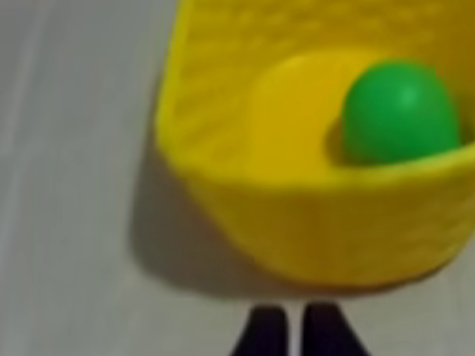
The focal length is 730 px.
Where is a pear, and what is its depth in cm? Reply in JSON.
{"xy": [400, 110], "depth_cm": 41.1}
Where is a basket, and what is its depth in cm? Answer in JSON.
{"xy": [349, 221], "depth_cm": 33.8}
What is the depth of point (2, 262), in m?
0.455
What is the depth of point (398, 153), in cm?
41.1
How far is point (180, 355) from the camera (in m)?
0.397
